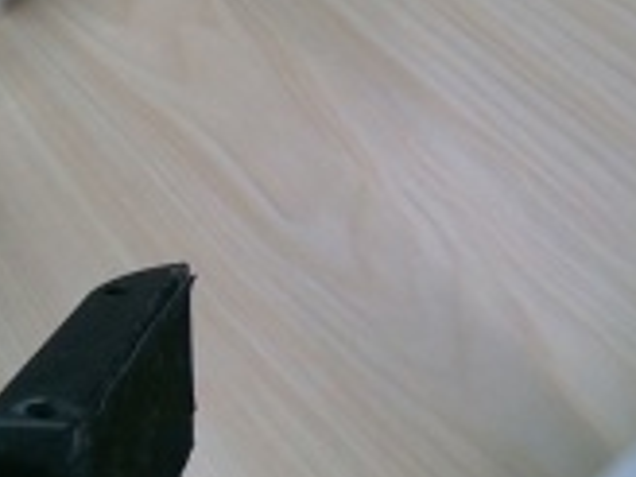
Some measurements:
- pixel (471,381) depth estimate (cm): 20.9
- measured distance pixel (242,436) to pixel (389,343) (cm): 4.5
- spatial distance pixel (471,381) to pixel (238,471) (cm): 6.3
